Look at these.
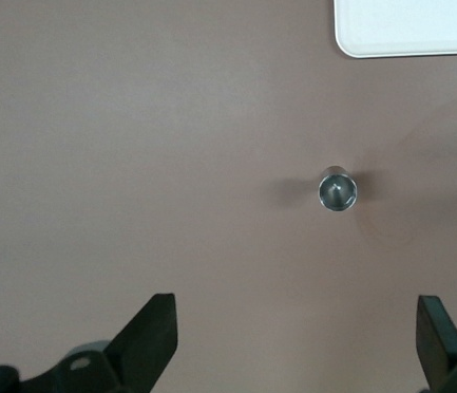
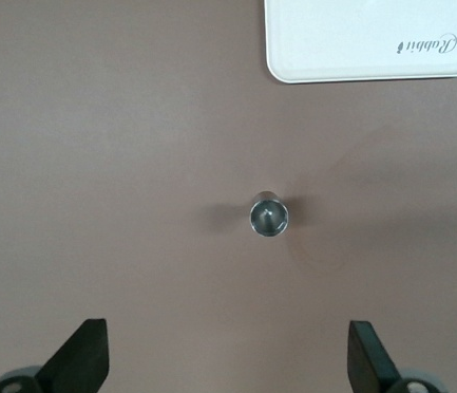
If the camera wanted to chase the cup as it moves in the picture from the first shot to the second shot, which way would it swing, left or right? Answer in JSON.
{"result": "left"}
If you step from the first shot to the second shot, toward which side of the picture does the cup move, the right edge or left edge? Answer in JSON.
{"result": "left edge"}
